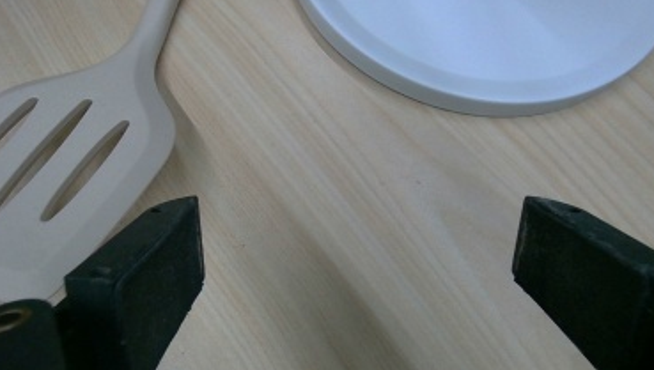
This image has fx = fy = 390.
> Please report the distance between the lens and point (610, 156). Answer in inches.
7 in
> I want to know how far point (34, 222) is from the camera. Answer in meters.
0.12 m
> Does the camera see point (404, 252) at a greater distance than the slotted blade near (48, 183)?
yes
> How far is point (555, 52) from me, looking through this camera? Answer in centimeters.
18 cm
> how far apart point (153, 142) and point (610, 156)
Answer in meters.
0.20 m
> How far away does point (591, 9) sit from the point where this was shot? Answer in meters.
0.19 m
